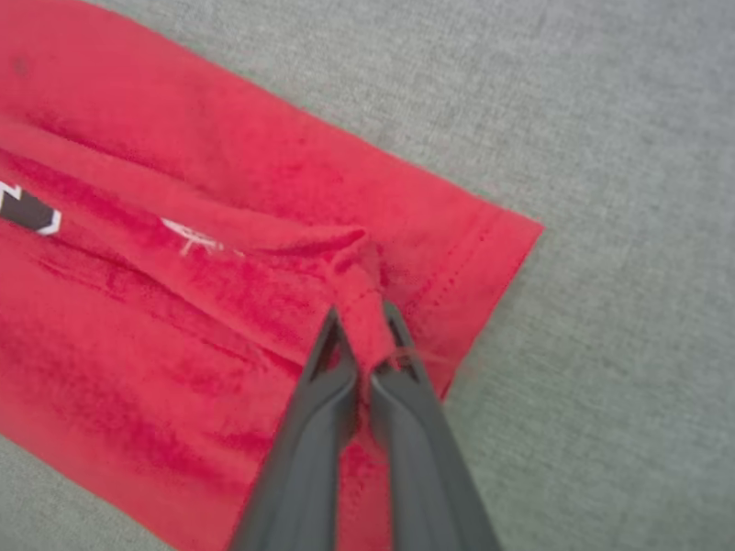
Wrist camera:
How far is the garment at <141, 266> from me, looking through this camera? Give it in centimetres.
about 14.6 centimetres
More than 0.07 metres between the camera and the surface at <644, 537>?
yes
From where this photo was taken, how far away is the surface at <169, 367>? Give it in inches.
about 5.6 inches
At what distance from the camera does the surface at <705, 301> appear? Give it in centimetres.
about 13.2 centimetres
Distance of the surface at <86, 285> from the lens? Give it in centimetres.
about 15.0 centimetres
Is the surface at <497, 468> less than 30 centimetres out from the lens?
yes
